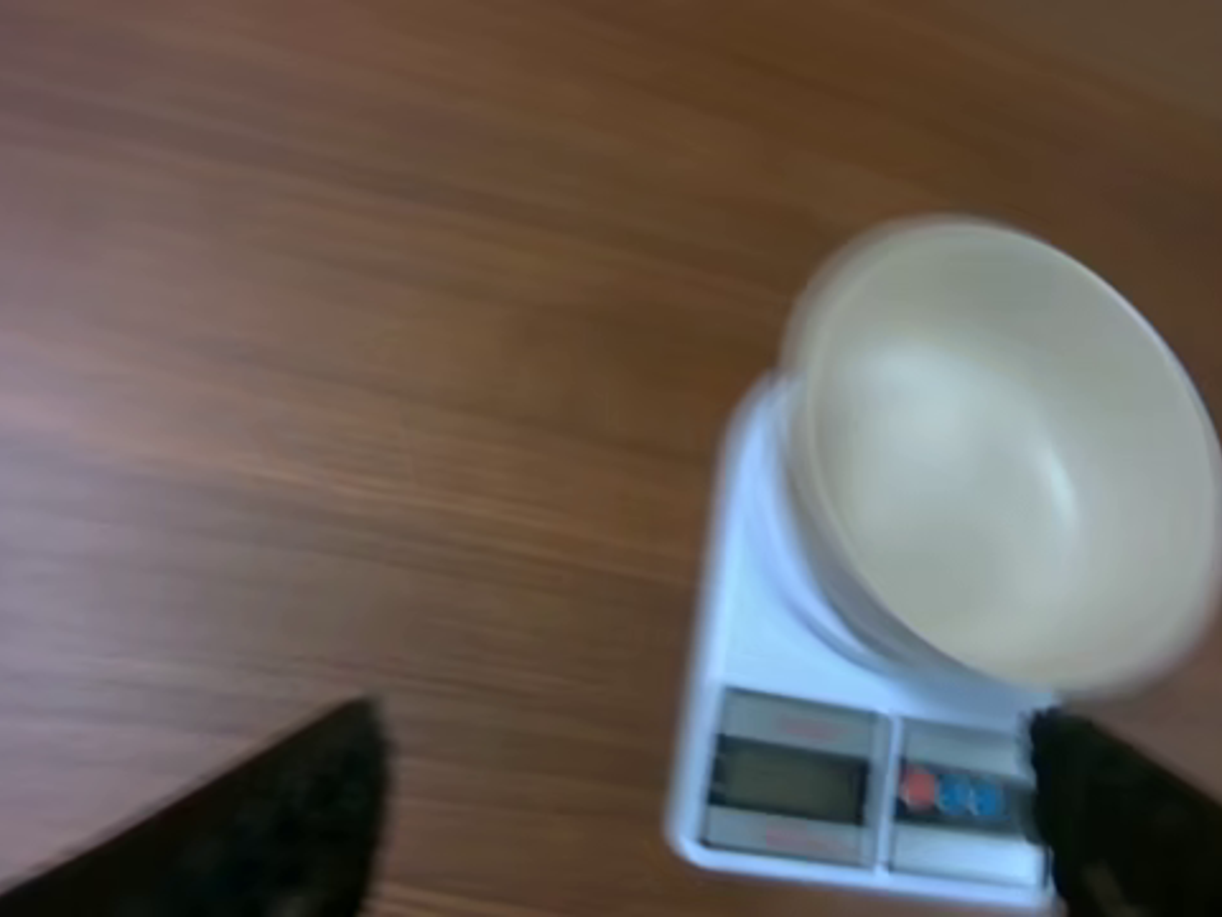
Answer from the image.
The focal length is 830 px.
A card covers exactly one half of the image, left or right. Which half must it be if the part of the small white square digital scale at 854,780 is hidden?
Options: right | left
right
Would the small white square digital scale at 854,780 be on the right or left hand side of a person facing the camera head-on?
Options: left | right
left
